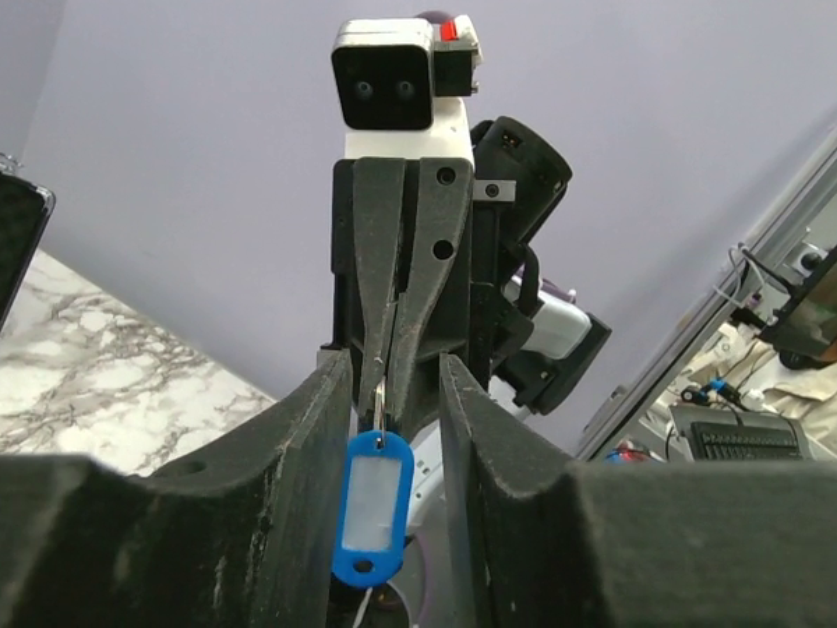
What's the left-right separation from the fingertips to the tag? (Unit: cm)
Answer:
0.5cm to the left
